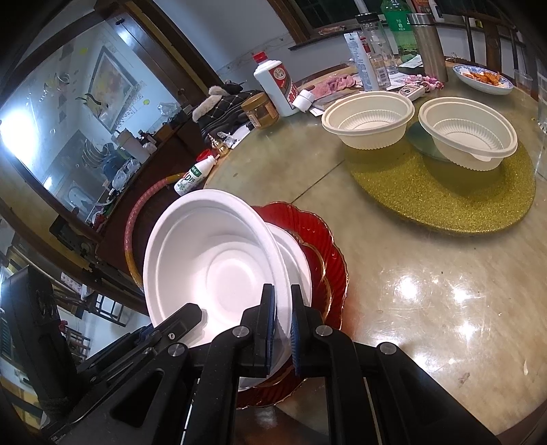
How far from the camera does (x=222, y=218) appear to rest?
14.3 cm

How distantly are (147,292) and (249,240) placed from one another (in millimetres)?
100

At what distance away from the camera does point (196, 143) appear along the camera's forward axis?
1300 mm

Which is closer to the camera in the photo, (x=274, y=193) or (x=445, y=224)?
(x=445, y=224)

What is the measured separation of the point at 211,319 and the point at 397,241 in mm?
208

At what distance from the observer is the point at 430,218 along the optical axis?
0.598 feet

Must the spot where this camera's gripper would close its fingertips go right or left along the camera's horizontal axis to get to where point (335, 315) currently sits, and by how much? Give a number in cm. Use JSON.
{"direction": "right", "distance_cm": 3.7}

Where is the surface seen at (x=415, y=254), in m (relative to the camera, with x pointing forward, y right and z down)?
(0.193, 0.148, 0.020)

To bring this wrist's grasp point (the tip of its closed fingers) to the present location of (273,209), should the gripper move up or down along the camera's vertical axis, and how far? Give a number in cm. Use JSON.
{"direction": "up", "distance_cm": 6.3}

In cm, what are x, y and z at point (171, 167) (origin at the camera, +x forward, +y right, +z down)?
(116.6, -68.3, -43.5)

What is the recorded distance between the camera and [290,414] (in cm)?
16.0

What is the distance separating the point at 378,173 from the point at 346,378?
0.258 metres

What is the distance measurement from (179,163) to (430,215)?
138.4 cm

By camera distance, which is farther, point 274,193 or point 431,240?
point 274,193

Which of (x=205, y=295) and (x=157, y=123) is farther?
(x=157, y=123)

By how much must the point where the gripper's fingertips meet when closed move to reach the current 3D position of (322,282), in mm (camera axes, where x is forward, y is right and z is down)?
(32, 33, 0)

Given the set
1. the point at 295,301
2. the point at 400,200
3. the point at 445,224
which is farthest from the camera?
the point at 400,200

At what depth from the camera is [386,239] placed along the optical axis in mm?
220

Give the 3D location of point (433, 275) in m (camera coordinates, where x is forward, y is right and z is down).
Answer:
(0.171, 0.158, 0.041)

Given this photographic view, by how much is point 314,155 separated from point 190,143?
1.216 m

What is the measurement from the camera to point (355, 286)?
0.692 feet

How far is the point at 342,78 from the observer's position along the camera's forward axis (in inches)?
16.47

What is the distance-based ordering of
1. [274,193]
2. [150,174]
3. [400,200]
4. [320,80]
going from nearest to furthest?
[400,200] < [274,193] < [320,80] < [150,174]

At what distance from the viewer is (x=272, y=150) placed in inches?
17.89

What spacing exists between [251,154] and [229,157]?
9.2 centimetres

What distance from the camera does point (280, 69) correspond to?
1.252 feet

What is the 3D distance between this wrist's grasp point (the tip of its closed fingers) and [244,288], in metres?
0.039
